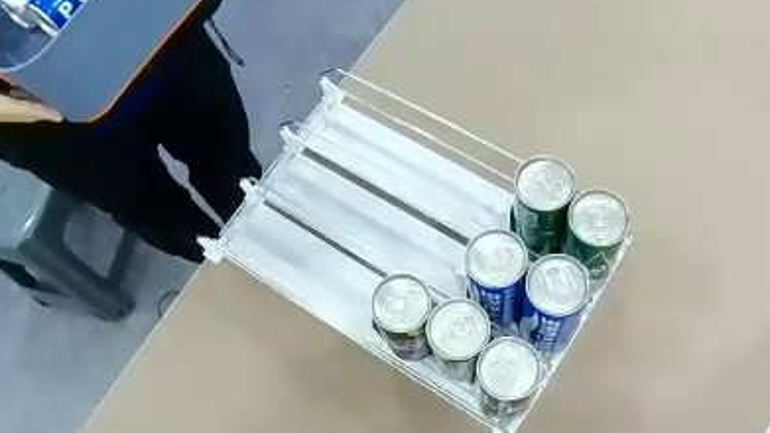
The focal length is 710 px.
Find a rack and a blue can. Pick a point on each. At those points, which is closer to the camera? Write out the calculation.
Rack: at (377, 189), depth ≈ 75.6 cm
Blue can: at (495, 258), depth ≈ 56.1 cm
Comparison: 56.1 < 75.6
Closer: blue can
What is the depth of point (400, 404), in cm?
67.6
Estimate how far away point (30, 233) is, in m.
1.42
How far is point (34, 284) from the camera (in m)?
1.74
